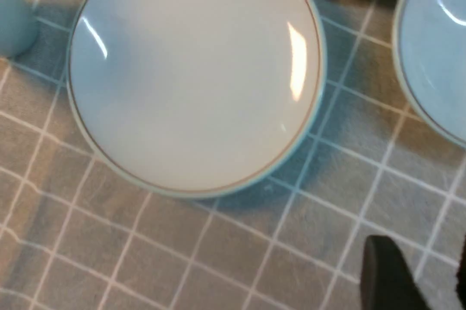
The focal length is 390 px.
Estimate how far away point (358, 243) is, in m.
0.269
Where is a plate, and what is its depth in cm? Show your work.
Pixel: (196, 78)
Endpoints: (70, 98), (320, 98)
Size in pixels = 320 - 70 = 250 px
True size ≈ 17.5 cm
Depth = focal length × true size / size in pixels = 390 × 17.5 / 250 = 27.3 cm
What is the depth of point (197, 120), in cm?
27.8
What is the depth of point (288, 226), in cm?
27.4
